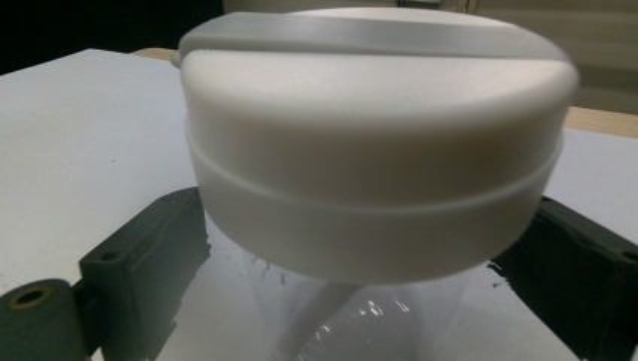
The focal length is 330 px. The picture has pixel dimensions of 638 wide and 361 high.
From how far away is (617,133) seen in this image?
0.319 m

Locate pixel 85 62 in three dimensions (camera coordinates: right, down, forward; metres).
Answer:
(-0.320, -0.161, 0.444)

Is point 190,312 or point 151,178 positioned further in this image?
point 151,178

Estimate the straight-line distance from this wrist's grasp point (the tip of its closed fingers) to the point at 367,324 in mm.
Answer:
65

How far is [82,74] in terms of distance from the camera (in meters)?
0.408

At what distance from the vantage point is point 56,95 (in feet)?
1.157

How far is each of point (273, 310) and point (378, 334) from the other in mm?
48

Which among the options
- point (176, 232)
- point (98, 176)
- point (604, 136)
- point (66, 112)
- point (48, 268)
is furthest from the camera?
point (66, 112)

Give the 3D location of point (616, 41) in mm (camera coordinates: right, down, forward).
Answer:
(1032, -482, 1130)

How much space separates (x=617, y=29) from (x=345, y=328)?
1511 millimetres

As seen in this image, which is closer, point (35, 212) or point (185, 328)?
point (185, 328)

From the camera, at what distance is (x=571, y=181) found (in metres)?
0.230

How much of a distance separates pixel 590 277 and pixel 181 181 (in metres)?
0.223

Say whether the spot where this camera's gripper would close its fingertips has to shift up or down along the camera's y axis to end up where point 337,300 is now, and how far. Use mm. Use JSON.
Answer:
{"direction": "down", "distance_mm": 49}

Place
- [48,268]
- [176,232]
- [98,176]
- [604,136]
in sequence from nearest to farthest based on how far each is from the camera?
[176,232]
[48,268]
[98,176]
[604,136]

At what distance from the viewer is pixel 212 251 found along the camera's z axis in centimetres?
17.6

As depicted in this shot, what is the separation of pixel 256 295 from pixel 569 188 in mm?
218

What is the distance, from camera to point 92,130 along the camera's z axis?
29.0 cm

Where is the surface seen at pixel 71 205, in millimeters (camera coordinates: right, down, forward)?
(-157, 16, 206)

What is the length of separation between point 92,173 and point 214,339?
0.557 feet

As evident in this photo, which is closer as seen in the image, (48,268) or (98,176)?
(48,268)

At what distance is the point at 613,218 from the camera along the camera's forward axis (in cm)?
19.8

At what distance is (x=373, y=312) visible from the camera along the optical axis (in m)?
0.147

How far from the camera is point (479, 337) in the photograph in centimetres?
13.8

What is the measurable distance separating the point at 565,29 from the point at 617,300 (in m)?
1.493

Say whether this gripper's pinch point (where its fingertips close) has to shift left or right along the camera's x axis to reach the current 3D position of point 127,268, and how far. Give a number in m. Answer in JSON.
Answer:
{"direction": "left", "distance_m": 0.043}

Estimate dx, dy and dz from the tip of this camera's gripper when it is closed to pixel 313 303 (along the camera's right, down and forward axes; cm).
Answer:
(-1.1, 5.0, 3.8)
